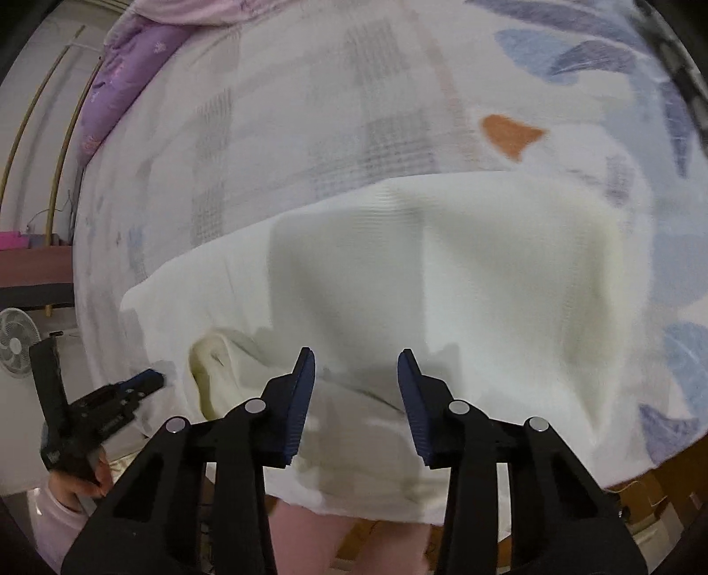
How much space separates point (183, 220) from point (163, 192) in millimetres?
89

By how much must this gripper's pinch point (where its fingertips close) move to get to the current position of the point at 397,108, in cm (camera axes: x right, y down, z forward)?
(3.5, -18.2, 5.7)

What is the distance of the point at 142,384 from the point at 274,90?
34.3 centimetres

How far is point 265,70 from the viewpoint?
0.239m

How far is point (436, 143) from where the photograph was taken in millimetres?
178

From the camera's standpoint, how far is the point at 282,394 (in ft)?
0.291

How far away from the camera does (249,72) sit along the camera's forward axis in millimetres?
251

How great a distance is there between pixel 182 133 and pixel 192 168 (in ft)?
0.327

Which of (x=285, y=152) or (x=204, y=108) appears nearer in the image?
(x=285, y=152)

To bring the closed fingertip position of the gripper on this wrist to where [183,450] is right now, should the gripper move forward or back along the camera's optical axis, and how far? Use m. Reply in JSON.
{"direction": "back", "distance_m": 0.073}

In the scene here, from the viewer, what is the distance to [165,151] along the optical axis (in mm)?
315

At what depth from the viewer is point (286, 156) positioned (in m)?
0.219

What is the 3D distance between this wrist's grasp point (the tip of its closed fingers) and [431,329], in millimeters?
67

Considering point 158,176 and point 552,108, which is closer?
point 552,108

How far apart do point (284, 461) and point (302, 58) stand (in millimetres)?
342

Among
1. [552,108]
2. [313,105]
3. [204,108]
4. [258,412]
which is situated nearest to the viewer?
[258,412]

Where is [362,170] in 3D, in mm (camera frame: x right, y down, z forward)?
(7, -91, 200)

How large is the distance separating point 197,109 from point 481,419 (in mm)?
466

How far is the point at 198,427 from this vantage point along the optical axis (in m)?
0.067

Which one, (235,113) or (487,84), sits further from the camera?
(235,113)

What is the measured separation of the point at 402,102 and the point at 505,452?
23.6 centimetres

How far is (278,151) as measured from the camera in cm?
22.2

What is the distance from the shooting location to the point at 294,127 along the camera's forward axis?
0.709 ft

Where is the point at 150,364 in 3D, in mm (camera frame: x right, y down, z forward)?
(-288, 111, 296)

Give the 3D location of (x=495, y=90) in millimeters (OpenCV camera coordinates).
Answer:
(117, -161, 157)

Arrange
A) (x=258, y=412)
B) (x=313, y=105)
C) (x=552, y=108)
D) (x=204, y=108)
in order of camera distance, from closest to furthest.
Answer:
(x=258, y=412)
(x=552, y=108)
(x=313, y=105)
(x=204, y=108)

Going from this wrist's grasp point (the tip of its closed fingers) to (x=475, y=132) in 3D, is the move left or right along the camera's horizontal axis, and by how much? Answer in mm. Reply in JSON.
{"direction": "right", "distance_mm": 92}
